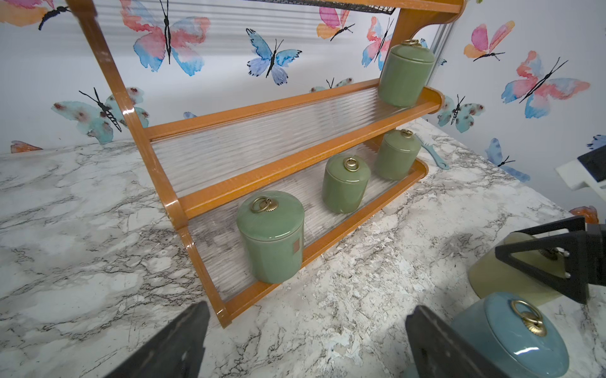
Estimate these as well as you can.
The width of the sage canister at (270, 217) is 6.9 cm.
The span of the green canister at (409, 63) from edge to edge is 7.5 cm.
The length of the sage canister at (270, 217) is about 10.8 cm.
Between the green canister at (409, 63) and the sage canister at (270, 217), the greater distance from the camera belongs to the green canister.
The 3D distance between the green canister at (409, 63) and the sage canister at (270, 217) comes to 31.2 cm.
